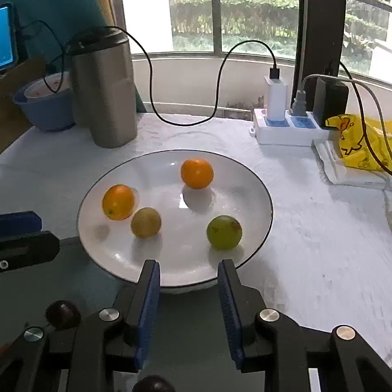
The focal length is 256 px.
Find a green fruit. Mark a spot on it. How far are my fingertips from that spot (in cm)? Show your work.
Where the fingertips would meet: at (190, 269), depth ≈ 12.9 cm
Green fruit: at (224, 231), depth ≈ 19.9 cm
Ahead = object depth − fingertip depth = 19.9 − 12.9 = 7.0 cm
Right of the fingertips ≈ 2.8 cm
Down from the fingertips ≈ -1.0 cm
Total distance = √(ahead² + right² + down²) = √(7.0² + 2.8² + (-1.0)²) = 7.6 cm
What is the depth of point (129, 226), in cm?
24.0
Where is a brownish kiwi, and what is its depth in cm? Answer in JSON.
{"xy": [146, 222], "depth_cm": 21.7}
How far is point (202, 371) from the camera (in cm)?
14.6
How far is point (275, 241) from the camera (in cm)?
22.4
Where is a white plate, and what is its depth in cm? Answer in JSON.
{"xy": [246, 182], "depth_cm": 25.4}
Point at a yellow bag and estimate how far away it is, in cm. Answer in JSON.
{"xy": [374, 144], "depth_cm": 23.2}
